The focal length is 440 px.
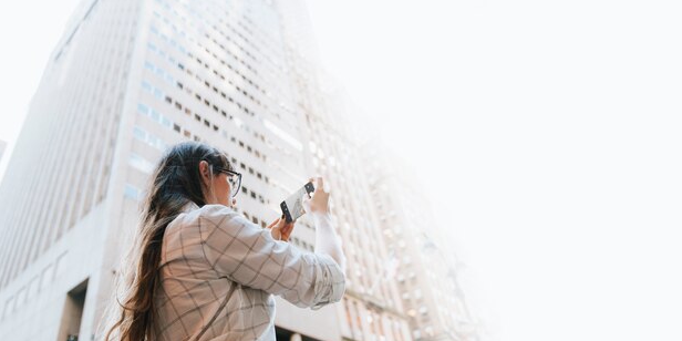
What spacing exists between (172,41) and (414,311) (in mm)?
44960

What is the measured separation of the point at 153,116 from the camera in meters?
31.6

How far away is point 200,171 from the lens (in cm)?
232

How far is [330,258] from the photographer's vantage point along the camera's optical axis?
6.60 ft

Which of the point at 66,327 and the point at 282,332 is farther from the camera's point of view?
the point at 282,332

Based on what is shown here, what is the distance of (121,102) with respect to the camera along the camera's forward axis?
32732 mm

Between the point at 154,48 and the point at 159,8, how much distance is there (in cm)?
784

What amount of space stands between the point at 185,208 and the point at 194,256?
0.36m

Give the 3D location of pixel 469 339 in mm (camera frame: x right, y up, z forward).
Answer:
(16786, -22006, 56681)

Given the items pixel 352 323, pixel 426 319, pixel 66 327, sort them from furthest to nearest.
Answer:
pixel 426 319 → pixel 352 323 → pixel 66 327

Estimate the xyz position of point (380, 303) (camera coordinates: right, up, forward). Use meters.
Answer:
(3.96, -13.48, 43.97)

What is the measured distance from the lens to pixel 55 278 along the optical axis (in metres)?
25.8

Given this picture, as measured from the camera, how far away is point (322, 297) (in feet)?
6.25

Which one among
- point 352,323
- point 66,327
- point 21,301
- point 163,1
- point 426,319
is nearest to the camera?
point 66,327

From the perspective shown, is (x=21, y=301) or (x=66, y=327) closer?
(x=66, y=327)

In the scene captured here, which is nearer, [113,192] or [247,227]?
[247,227]

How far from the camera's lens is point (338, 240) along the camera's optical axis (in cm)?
216

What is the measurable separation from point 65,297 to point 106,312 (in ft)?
84.7

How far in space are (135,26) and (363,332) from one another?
34547 millimetres

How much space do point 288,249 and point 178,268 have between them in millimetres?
461

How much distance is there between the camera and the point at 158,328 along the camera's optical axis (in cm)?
182

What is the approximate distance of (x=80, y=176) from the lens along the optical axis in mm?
31651

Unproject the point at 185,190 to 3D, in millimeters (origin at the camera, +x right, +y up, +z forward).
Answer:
(-797, -105, 2232)
